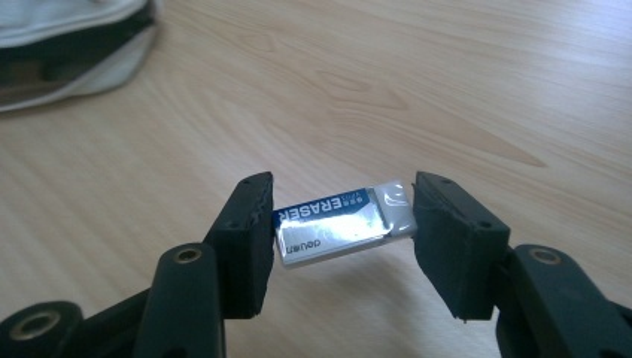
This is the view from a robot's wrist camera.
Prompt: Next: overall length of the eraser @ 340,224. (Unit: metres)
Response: 0.039

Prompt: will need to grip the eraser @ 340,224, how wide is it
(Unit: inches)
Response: 0.6

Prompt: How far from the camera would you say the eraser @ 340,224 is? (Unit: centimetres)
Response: 8.9

